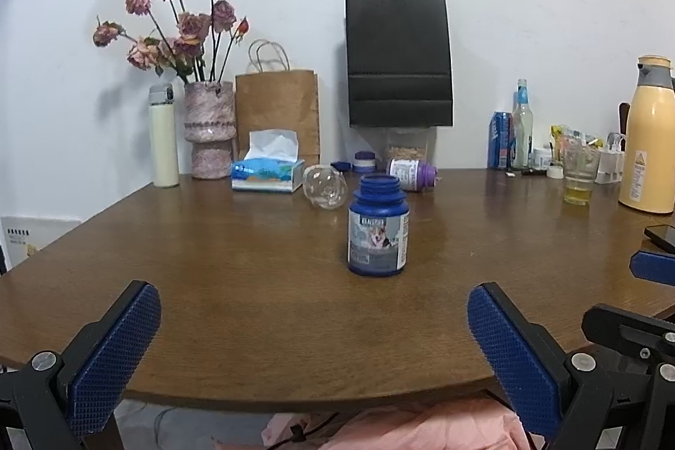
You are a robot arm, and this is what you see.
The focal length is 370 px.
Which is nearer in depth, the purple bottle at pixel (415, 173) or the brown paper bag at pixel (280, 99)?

The purple bottle.

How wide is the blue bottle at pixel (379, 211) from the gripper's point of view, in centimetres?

I'd say 6.0 cm.

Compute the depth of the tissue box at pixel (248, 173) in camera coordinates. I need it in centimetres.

About 72.8 cm.

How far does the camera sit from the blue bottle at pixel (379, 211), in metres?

0.352 m, roughly.

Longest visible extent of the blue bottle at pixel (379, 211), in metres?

0.104 m or so.

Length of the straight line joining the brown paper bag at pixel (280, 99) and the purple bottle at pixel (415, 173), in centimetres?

About 38.5 cm apart.

